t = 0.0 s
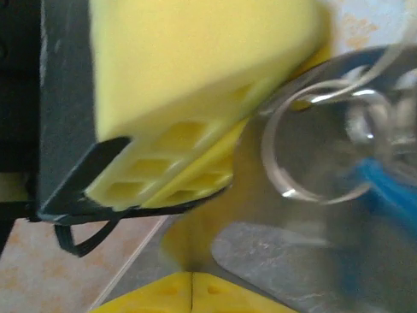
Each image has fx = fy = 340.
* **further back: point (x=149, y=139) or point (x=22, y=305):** point (x=22, y=305)
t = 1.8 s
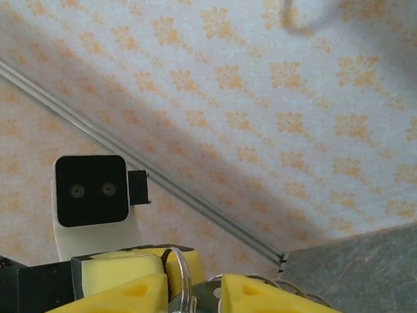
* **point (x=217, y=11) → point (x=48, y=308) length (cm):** 41.0
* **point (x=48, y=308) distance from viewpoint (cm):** 15.8
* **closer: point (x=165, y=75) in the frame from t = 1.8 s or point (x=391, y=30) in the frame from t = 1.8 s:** point (x=391, y=30) in the frame from t = 1.8 s
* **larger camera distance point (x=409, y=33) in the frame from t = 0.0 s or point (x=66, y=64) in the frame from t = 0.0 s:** point (x=409, y=33) in the frame from t = 0.0 s
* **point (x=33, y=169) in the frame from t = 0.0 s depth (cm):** 10.0
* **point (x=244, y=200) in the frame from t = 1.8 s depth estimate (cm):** 81.5
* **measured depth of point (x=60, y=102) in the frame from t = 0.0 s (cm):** 6.9
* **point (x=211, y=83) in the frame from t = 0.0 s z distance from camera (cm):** 5.1
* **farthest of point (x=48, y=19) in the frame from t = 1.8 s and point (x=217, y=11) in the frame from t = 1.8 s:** point (x=48, y=19) in the frame from t = 1.8 s
